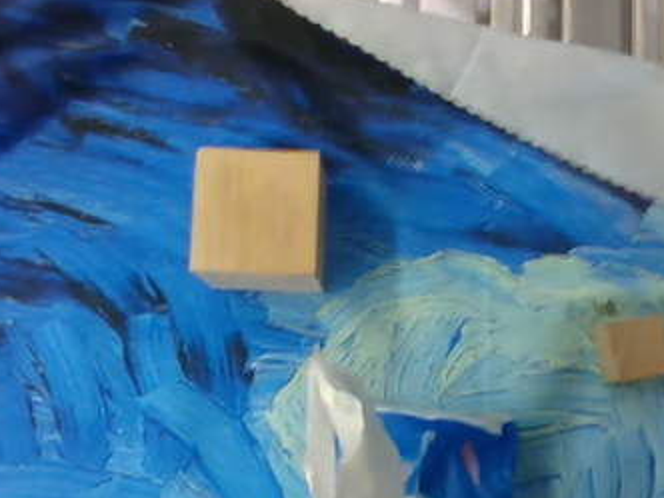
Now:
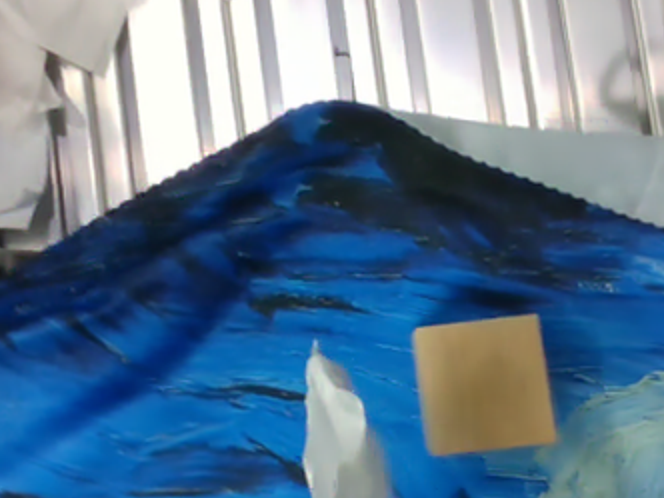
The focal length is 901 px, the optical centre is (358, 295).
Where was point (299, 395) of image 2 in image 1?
[95, 219]
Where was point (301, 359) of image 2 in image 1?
[107, 187]
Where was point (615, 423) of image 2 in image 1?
[400, 293]
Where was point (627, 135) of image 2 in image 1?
[460, 20]
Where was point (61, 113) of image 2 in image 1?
out of view
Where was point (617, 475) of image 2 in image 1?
[393, 342]
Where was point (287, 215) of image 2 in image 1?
[117, 47]
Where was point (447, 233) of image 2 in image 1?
[270, 87]
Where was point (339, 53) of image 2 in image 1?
out of view
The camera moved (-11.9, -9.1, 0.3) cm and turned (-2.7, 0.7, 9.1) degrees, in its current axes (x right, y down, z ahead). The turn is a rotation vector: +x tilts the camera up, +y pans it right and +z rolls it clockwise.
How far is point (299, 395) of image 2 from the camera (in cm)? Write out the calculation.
Match in image 1: (95, 219)
Lens distortion: small
Without the rotation = (95, 219) rotated by (2.7, -0.7, -9.1) degrees = (70, 220)
Parallax in x = 70 - 299 = -229 px
Pixels from centre = 70 - 358 = -288 px
Depth = (focal length × move right - pixels from centre × move ahead) / parallax = (901 × (-11.9) - (-288) × 0.3) / (-229) = (-10721.9 - (-86.4)) / (-229) = -10635.5 / (-229) = 46.4 cm
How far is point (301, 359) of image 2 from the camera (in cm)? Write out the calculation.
Match in image 1: (107, 187)
Lens distortion: small
Without the rotation = (107, 187) rotated by (2.7, -0.7, -9.1) degrees = (76, 186)
Parallax in x = 76 - 301 = -225 px
Pixels from centre = 76 - 358 = -282 px
Depth = (focal length × move right - pixels from centre × move ahead) / parallax = (901 × (-11.9) - (-282) × 0.3) / (-225) = (-10721.9 - (-84.6)) / (-225) = -10637.3 / (-225) = 47.3 cm
